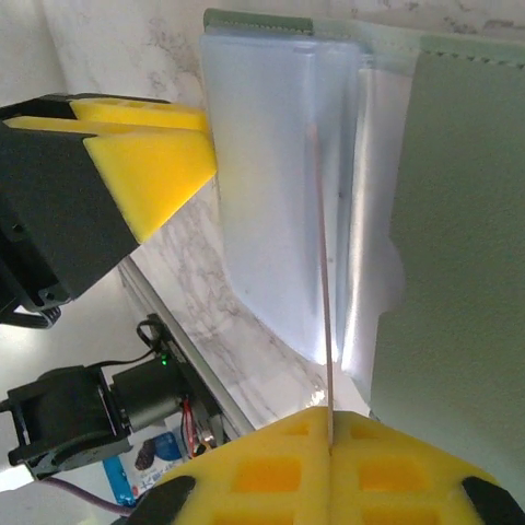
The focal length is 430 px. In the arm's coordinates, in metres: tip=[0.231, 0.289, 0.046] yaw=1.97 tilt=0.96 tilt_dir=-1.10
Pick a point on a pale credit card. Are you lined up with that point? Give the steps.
Pale credit card: at (326, 317)
Going straight down, the gripper lands at: (424, 379)
Gap right in the image ≈ -0.027 m
Gap up in the image ≈ 0.007 m
Image right, in the arm's axes = (cos(yaw), sin(yaw)) = (cos(1.97), sin(1.97)) = (-0.389, 0.921)
Image up, in the arm's axes = (-sin(yaw), cos(yaw)) = (-0.921, -0.389)
Move = gap right × image right + gap up × image up = -0.027 × (-0.389, 0.921) + 0.007 × (-0.921, -0.389) = (0.004, -0.028) m
Goal = tip + move = (0.231, 0.289) + (0.004, -0.028) = (0.235, 0.261) m
Length of the move = √(0.004² + (-0.028)²) = 0.028 m
Lined up (within 0.02 m)? 0.028 ≥ 0.02, so no
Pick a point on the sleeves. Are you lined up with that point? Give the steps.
Sleeves: at (273, 186)
Going straight down, the gripper lands at: (424, 379)
Gap right in the image ≈ -0.054 m
Gap up in the image ≈ 0.038 m
Image right, in the arm's axes = (cos(yaw), sin(yaw)) = (cos(1.97), sin(1.97)) = (-0.389, 0.921)
Image up, in the arm's axes = (-sin(yaw), cos(yaw)) = (-0.921, -0.389)
Move = gap right × image right + gap up × image up = -0.054 × (-0.389, 0.921) + 0.038 × (-0.921, -0.389) = (-0.014, -0.065) m
Goal = tip + move = (0.231, 0.289) + (-0.014, -0.065) = (0.217, 0.224) m
Length of the move = √((-0.014)² + (-0.065)²) = 0.066 m
Lined up (within 0.02 m)? 0.066 ≥ 0.02, so no
